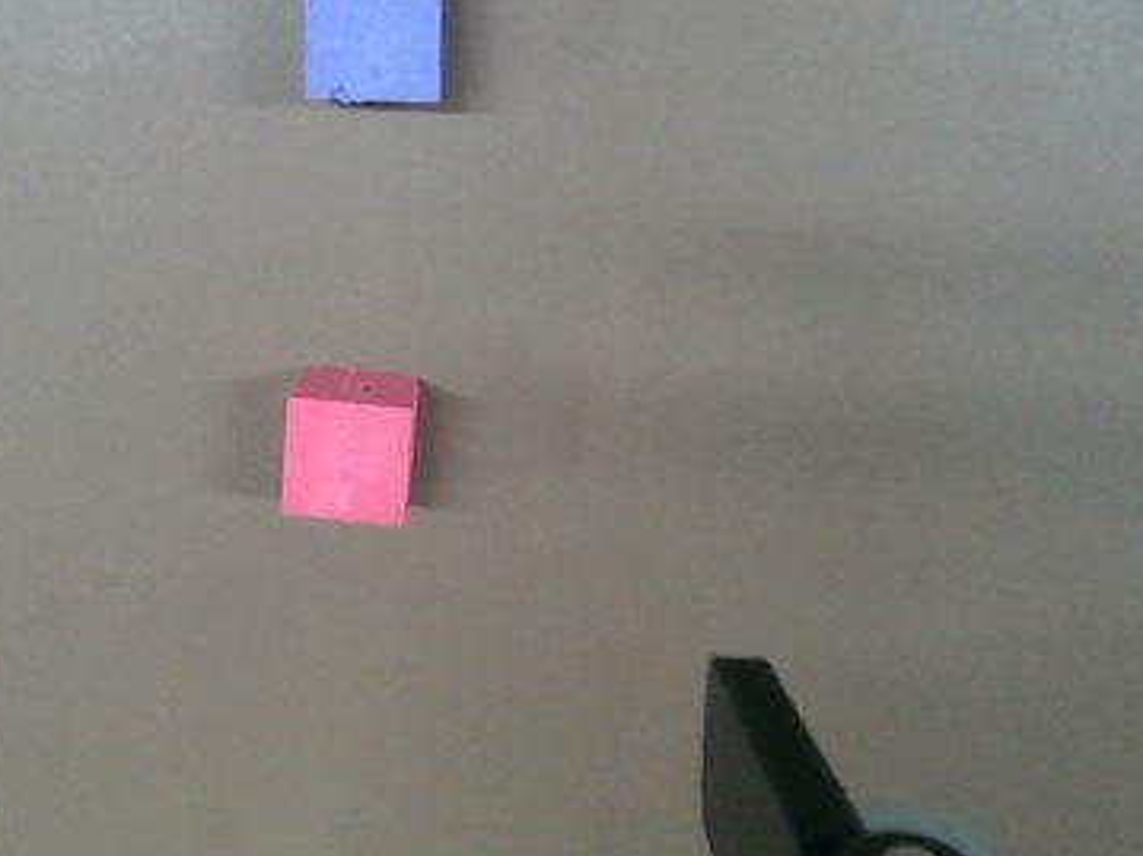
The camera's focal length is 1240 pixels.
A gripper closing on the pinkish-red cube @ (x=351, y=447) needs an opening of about 6.2 centimetres.
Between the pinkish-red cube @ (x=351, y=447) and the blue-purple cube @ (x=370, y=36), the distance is 19.2 centimetres.
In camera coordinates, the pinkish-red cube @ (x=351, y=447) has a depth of 58.6 centimetres.
